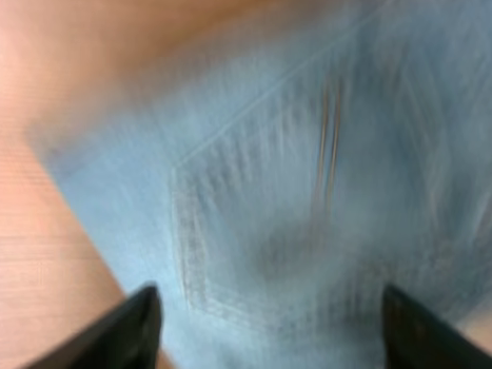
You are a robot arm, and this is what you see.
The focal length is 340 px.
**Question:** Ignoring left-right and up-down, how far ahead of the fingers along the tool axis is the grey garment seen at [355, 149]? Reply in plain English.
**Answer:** 0.128 m.

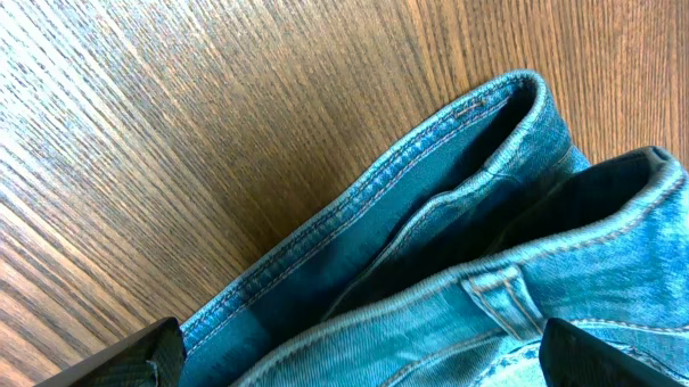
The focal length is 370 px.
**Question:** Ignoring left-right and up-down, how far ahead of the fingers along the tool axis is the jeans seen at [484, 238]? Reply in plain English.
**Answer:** 0.044 m.

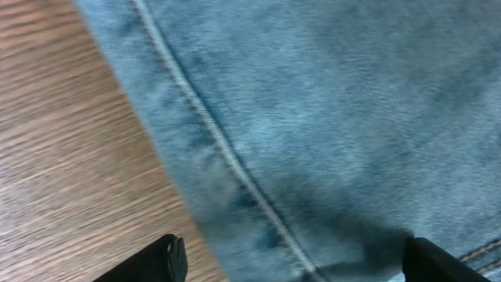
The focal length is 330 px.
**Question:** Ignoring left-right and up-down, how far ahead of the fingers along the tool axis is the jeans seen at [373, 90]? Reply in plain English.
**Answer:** 0.046 m.

